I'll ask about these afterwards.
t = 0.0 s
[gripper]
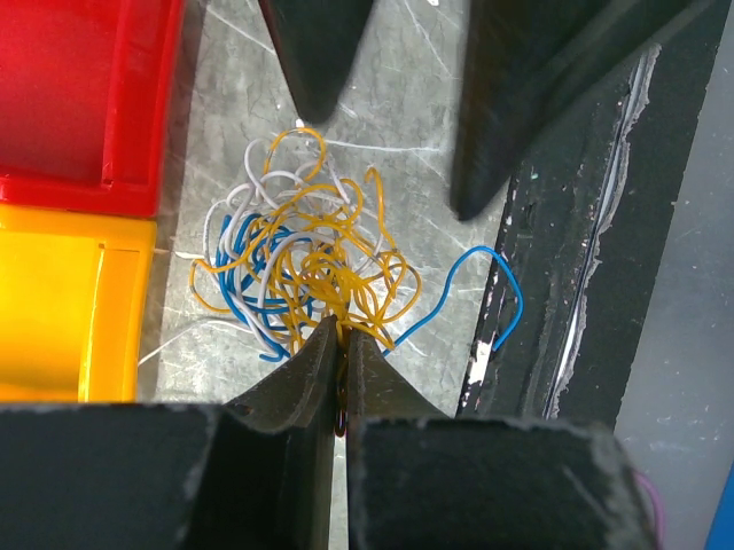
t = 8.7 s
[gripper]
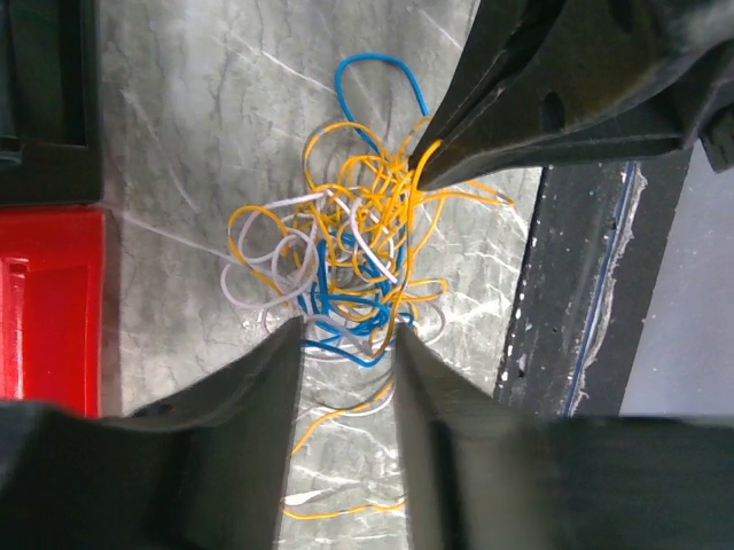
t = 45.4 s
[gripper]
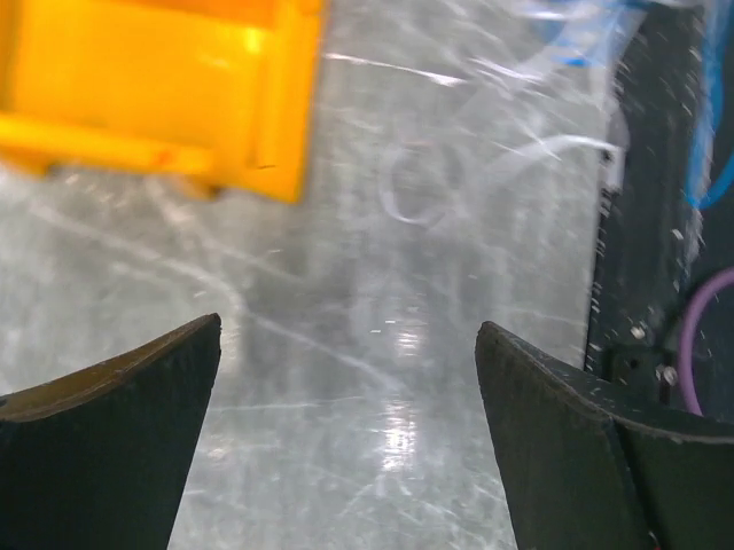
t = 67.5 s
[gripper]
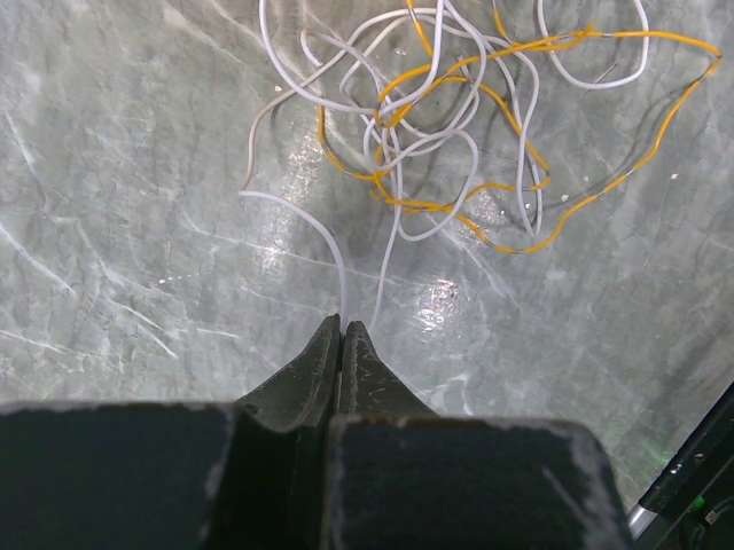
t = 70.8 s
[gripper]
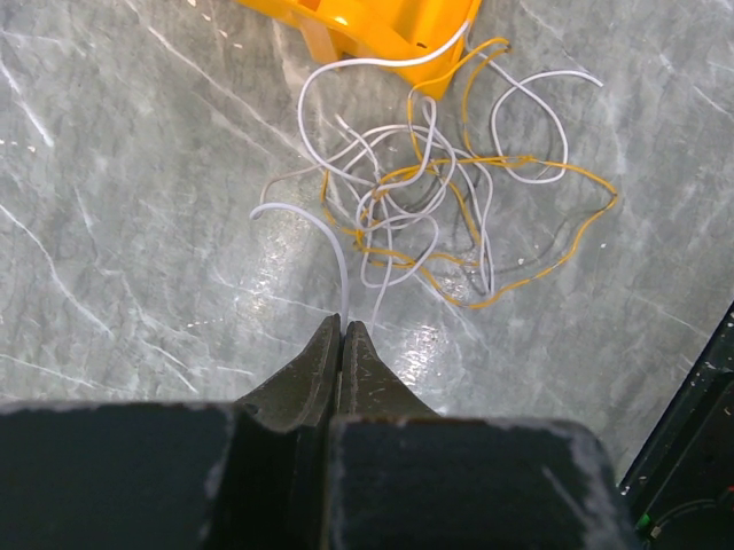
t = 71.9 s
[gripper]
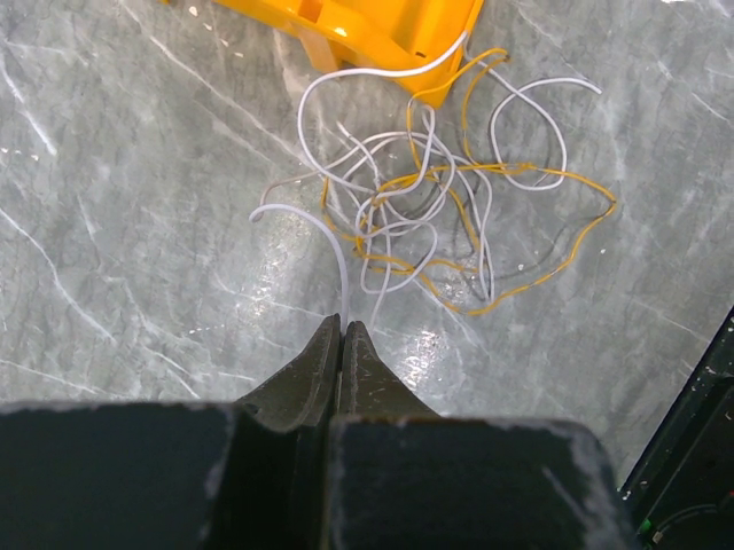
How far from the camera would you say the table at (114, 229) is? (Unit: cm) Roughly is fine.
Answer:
24 centimetres
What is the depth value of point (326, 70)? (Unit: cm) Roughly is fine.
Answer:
21 centimetres
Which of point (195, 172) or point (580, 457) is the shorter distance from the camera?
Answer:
point (580, 457)
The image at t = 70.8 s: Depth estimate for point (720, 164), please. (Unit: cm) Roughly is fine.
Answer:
23 centimetres
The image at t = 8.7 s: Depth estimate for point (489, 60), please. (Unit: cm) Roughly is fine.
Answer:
10 centimetres
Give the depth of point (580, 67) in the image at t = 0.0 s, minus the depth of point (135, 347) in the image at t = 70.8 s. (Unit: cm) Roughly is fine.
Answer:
-16 centimetres
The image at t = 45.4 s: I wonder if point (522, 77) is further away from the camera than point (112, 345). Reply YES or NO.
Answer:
YES
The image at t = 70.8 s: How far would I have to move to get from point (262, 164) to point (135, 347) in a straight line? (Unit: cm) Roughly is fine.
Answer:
12 centimetres
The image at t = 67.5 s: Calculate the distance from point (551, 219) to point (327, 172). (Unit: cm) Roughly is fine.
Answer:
10 centimetres
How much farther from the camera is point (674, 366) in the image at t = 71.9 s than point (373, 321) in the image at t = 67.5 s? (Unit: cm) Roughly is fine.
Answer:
4 centimetres
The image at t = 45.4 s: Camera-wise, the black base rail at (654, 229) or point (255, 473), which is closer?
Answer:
point (255, 473)
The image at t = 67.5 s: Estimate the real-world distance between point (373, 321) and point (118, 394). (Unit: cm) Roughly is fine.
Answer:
14 centimetres
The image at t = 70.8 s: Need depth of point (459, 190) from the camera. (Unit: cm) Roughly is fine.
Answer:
23 centimetres
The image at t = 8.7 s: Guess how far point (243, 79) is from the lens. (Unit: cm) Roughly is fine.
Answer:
16 centimetres
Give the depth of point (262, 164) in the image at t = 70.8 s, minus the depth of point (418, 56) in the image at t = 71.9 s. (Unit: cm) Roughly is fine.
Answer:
6 centimetres
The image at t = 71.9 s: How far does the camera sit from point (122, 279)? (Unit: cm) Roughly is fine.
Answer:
24 centimetres
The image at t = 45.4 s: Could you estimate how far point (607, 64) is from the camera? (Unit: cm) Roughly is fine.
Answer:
30 centimetres
